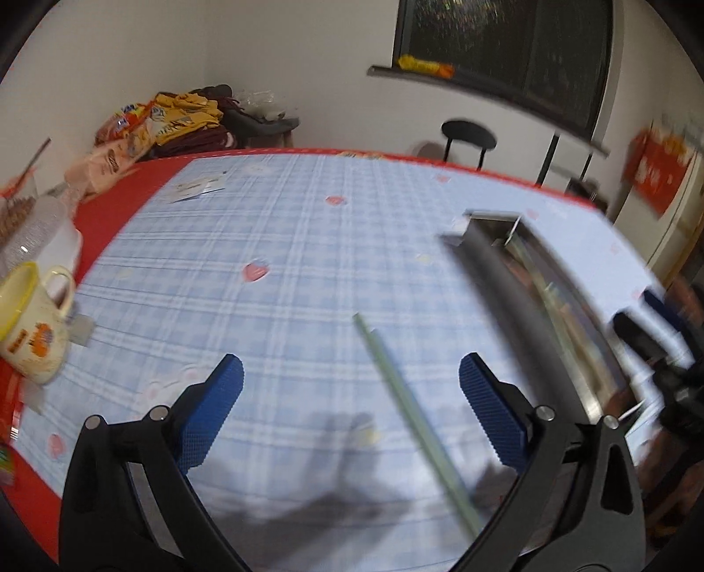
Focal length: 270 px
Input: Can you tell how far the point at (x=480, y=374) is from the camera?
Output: 9.0 cm
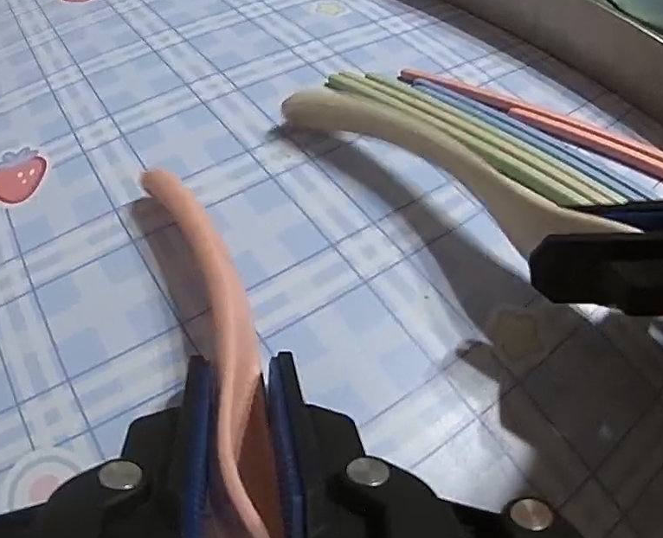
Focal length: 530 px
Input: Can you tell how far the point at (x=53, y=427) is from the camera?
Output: 11.9 cm
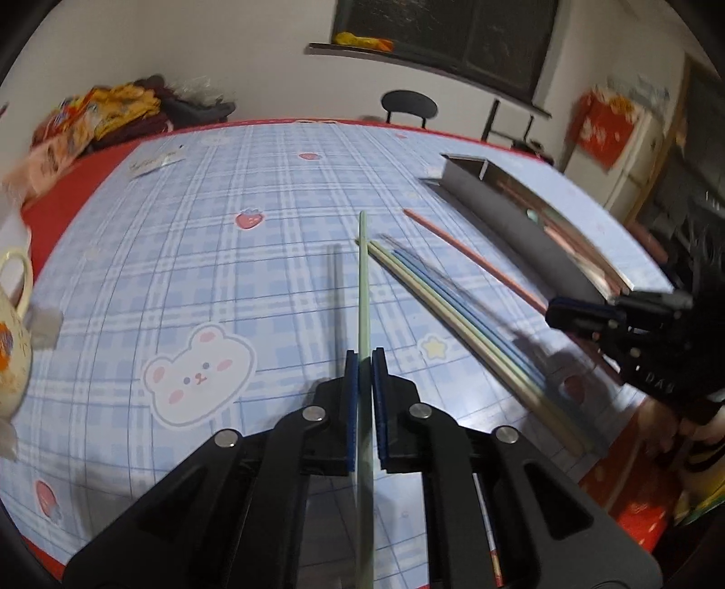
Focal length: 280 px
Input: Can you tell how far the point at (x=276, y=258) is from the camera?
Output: 19.1 cm
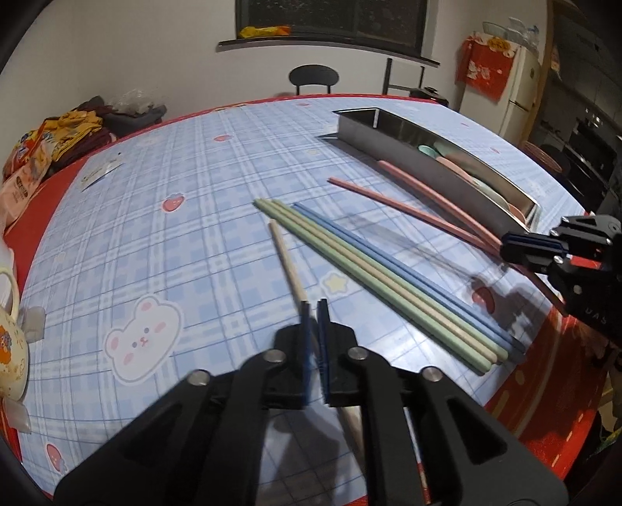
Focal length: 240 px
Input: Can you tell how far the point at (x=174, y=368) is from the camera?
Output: 10.9 cm
